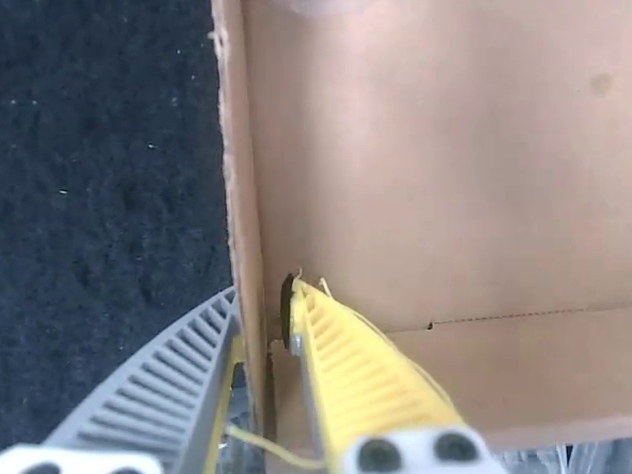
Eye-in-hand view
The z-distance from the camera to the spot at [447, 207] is 143 mm.
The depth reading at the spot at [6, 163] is 133 mm.
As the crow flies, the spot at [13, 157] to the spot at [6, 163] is 2 mm.
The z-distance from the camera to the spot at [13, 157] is 133 mm.
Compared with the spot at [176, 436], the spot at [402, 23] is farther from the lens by 49 mm.
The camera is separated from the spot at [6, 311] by 139 mm.
